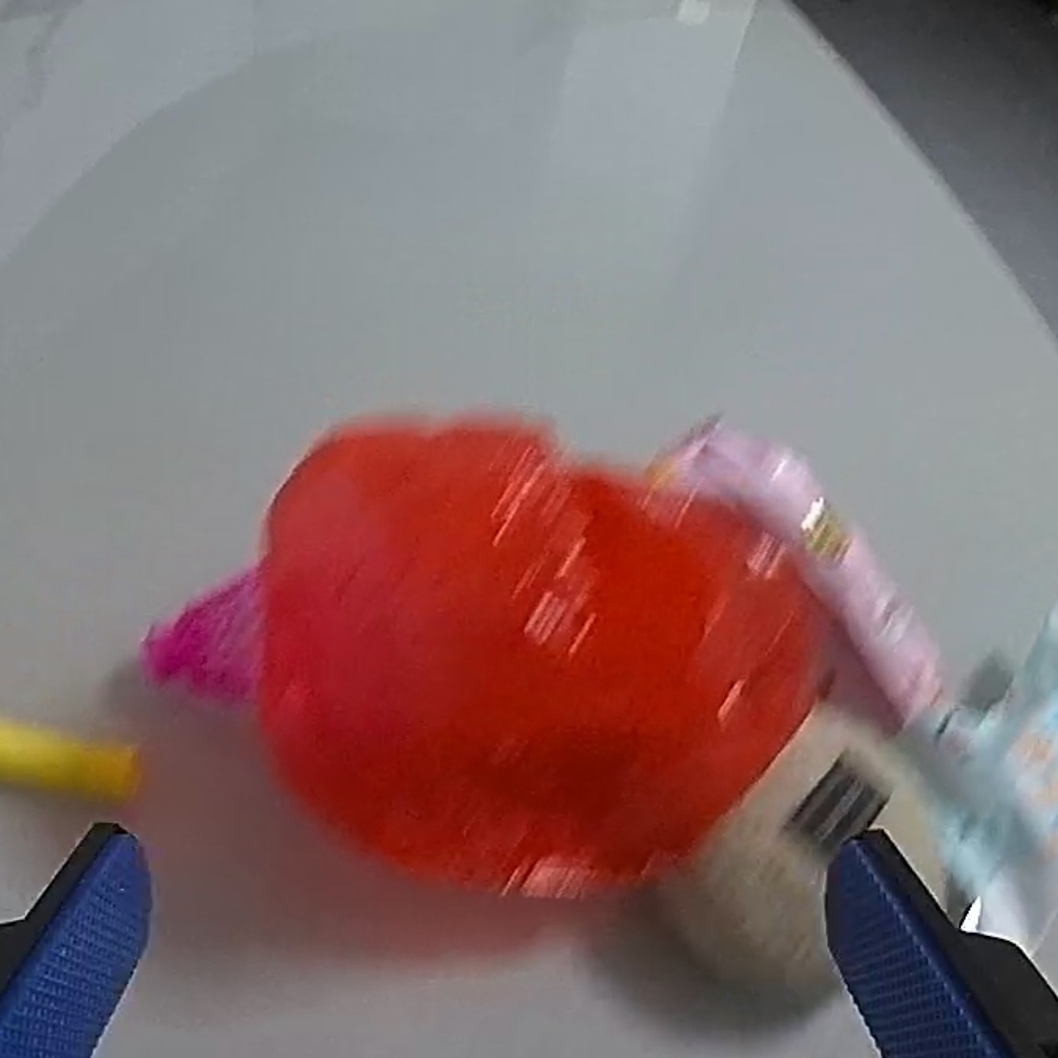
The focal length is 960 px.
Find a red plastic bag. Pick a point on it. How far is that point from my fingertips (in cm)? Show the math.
Where the fingertips would meet: pixel (491, 829), depth ≈ 13.1 cm
Red plastic bag: pixel (529, 665), depth ≈ 15.3 cm
Ahead = object depth − fingertip depth = 15.3 − 13.1 = 2.2 cm
Right of the fingertips ≈ 0.6 cm
Down from the fingertips ≈ -2.1 cm
Distance = √(ahead² + right² + down²) = √(2.2² + 0.6² + (-2.1)²) = 3.1 cm
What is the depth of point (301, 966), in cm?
20.7
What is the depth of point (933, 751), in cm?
22.6
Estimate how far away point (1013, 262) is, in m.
1.889
